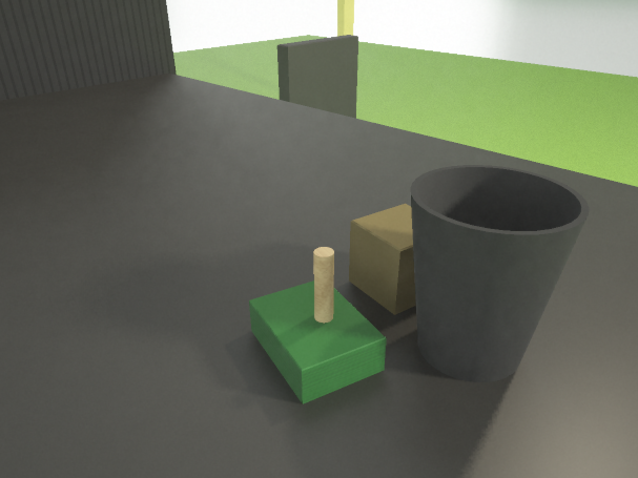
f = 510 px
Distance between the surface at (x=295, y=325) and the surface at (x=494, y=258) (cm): 10.2 centimetres
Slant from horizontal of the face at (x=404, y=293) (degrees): 90°
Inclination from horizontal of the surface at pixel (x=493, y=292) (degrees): 83°
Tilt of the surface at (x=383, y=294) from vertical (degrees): 0°
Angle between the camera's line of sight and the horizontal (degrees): 29°
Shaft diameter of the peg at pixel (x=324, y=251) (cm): 1.0 centimetres
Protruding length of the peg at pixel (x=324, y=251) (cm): 3.8 centimetres
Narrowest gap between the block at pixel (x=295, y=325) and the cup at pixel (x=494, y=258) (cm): 2.1 centimetres
